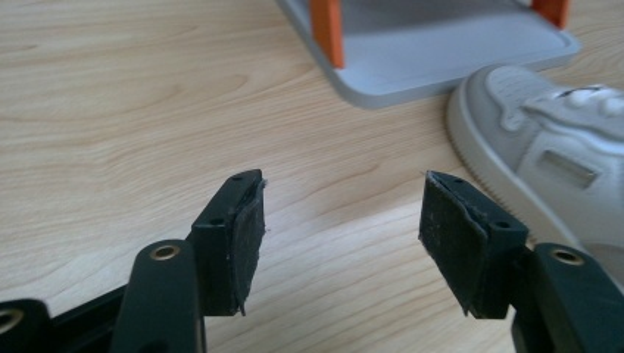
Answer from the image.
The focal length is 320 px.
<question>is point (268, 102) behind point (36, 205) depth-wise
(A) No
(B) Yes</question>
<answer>(B)</answer>
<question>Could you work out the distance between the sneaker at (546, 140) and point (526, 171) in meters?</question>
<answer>0.018 m</answer>
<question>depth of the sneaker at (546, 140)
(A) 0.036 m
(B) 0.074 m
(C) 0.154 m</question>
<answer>(C)</answer>
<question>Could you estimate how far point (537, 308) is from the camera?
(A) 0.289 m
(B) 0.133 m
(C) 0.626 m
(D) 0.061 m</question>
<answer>(D)</answer>
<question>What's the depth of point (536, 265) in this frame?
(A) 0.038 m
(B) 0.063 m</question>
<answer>(B)</answer>
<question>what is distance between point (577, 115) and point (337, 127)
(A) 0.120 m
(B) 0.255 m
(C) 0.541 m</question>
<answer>(A)</answer>
